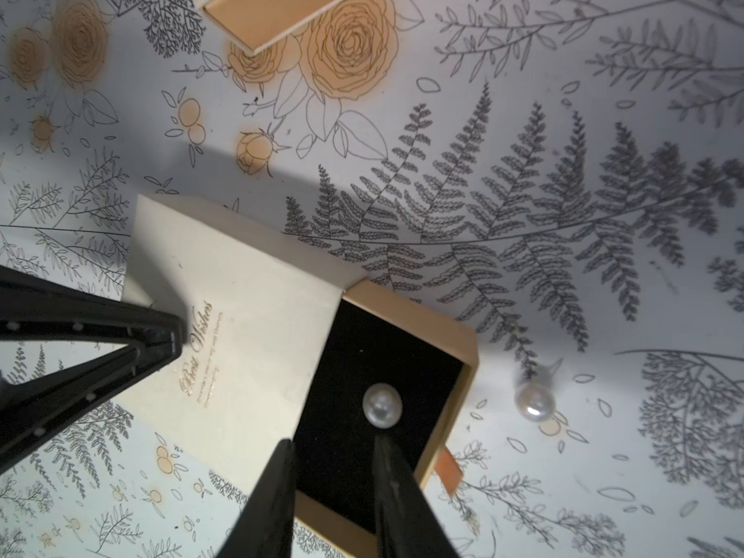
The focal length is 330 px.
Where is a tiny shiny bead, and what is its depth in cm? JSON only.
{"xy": [380, 399], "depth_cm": 11.2}
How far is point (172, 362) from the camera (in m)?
0.136
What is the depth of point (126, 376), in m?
0.121
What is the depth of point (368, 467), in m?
0.122
